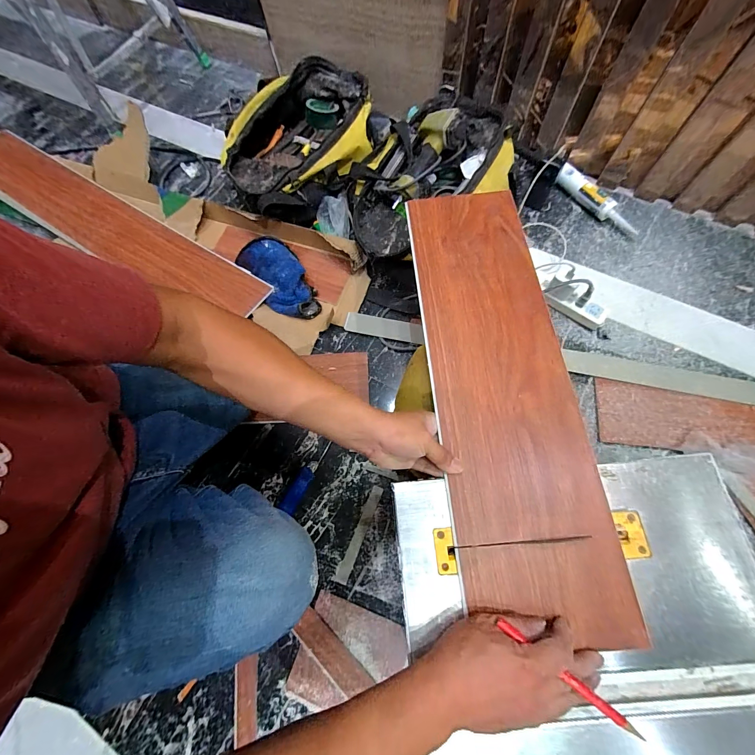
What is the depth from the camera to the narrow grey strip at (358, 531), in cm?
65.3
